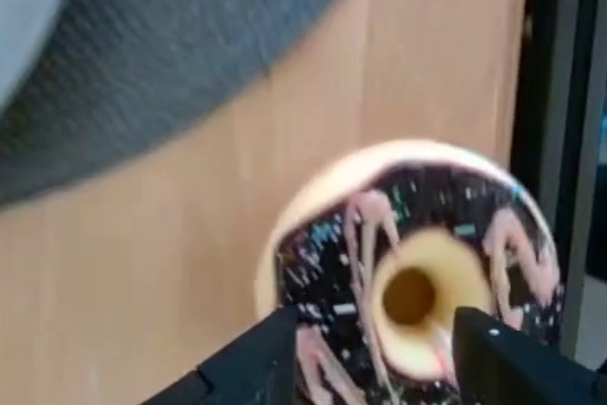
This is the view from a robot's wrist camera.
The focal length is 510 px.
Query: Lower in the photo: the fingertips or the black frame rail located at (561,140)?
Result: the fingertips
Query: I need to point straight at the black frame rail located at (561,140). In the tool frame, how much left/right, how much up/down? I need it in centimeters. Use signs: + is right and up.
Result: 6.3, 3.2
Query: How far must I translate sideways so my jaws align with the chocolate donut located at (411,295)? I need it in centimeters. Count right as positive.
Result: 1.5
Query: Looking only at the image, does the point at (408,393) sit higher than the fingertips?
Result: no
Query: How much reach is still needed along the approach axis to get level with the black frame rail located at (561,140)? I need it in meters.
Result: 0.055
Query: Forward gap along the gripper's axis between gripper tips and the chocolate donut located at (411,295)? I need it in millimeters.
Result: 20
